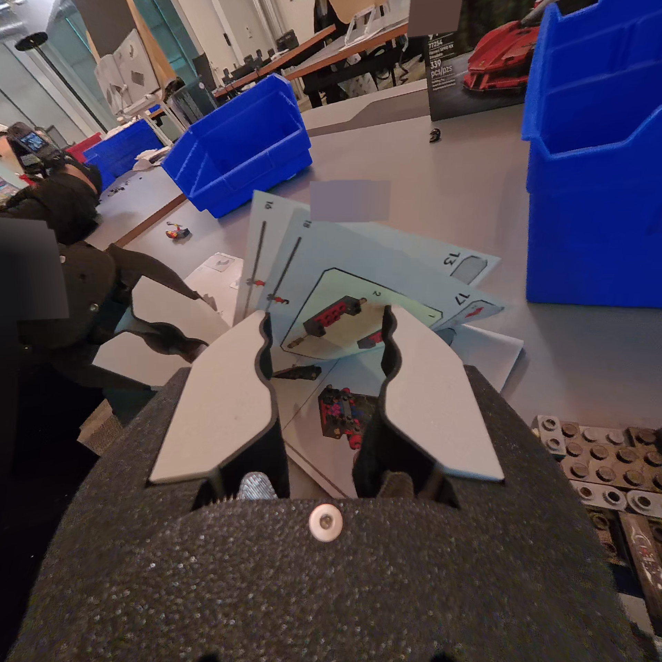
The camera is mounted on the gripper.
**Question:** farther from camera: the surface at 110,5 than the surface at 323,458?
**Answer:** yes

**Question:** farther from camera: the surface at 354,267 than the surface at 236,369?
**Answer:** yes

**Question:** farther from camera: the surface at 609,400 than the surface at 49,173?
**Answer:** no

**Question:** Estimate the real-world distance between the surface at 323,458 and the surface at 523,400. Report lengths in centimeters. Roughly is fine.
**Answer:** 11 cm

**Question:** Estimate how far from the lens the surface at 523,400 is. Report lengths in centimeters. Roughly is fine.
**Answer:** 14 cm

